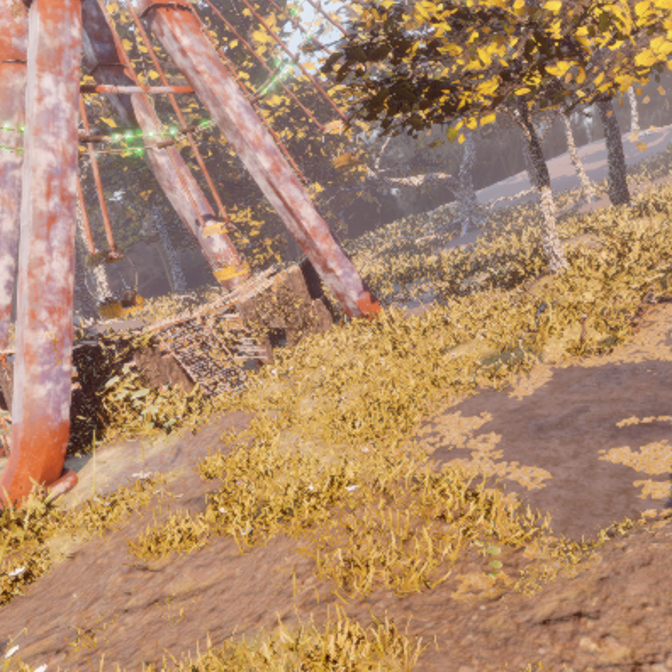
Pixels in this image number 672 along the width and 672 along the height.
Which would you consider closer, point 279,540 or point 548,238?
point 279,540

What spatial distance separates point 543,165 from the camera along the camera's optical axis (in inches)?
783

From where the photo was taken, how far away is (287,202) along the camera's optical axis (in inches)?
923

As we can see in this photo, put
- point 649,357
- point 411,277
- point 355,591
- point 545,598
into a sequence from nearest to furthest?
point 545,598, point 355,591, point 649,357, point 411,277

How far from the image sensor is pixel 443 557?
8131mm

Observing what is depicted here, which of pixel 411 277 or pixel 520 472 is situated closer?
pixel 520 472

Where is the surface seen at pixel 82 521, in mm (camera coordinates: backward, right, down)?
(-12518, -5429, 3922)

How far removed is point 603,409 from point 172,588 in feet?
30.0

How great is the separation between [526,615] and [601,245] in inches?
943

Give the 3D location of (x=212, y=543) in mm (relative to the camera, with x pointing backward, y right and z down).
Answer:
(-10014, -2104, 3550)

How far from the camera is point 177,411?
60.9 ft

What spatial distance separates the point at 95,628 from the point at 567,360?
1279 centimetres

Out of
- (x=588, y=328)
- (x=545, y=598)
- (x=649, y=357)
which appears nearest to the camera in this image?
(x=545, y=598)

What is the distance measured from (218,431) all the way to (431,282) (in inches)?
812

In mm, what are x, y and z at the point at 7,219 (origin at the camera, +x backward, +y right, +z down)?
(-22542, -13363, -4863)

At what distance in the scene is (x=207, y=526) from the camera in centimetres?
1026

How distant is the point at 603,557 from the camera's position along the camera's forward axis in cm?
714

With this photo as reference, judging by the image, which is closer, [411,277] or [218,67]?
[218,67]

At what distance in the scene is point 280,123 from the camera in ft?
157

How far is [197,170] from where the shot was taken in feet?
175

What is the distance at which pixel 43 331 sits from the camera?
1652cm

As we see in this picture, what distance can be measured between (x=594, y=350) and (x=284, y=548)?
10772 mm

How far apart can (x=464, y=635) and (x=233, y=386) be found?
15.1m
